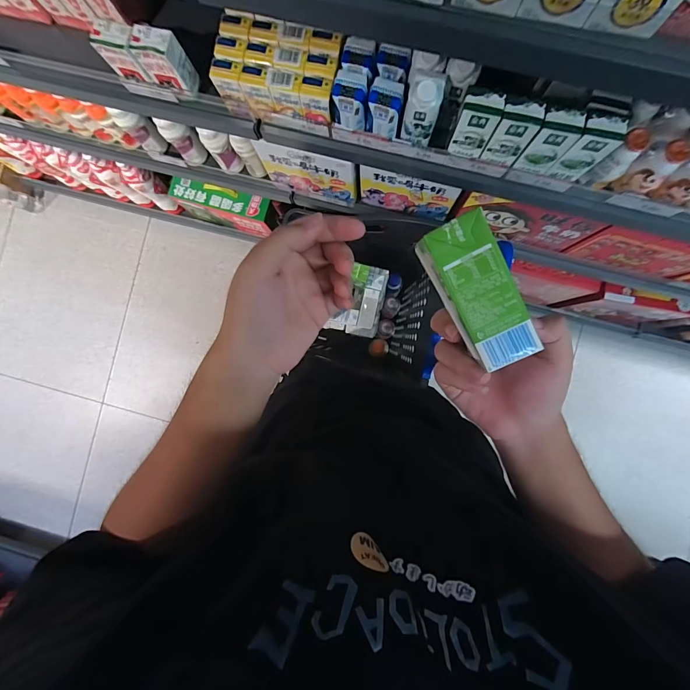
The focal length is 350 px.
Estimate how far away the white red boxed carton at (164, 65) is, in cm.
58.3
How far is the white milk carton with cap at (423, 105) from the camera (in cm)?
54.7
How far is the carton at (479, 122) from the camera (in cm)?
53.2
